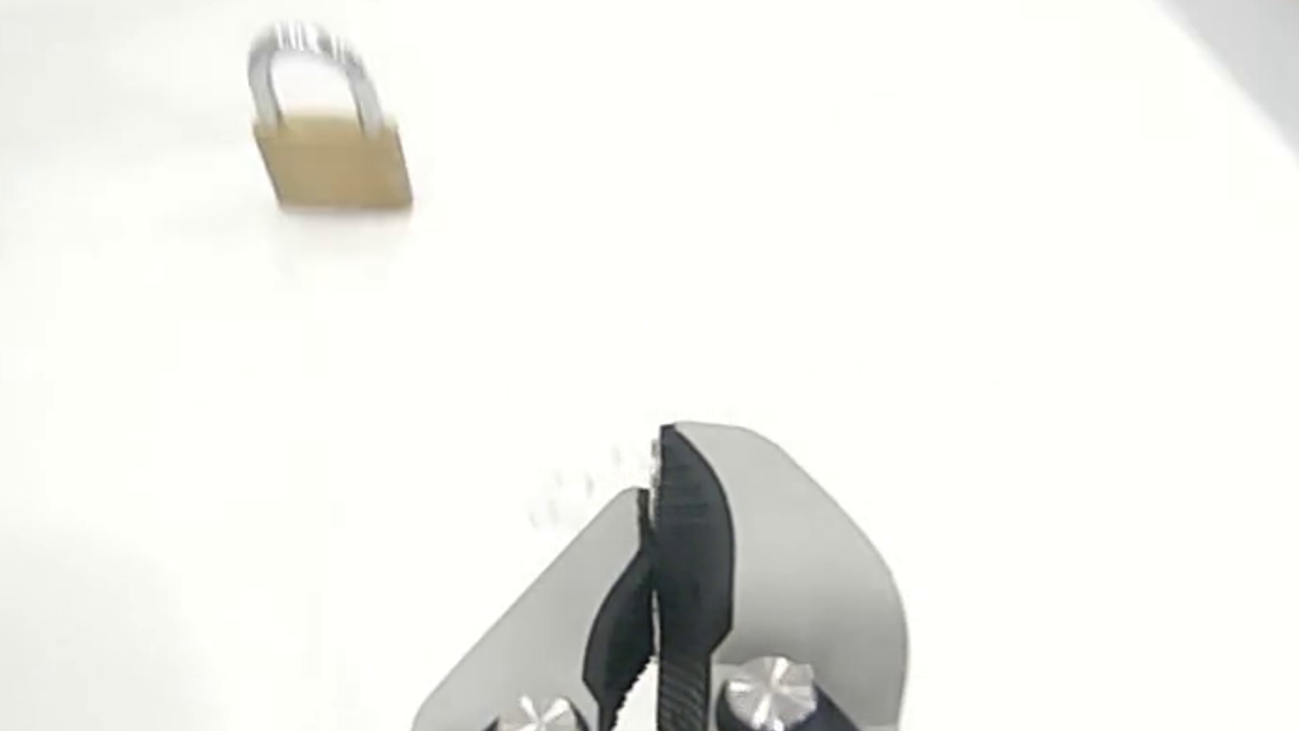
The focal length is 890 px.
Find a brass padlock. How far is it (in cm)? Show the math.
Pixel: (322, 156)
Endpoints: (305, 25), (342, 209)
Size in pixels = √((342 − 305)² + (209 − 25)²) = 188 px
Physical size ≈ 5.8 cm
Distance = focal length × physical size ÷ size in pixels = 890 × 5.8 ÷ 188 = 27.5 cm
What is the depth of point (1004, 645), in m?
0.221
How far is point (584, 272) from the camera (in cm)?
28.4
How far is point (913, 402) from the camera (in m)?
0.259
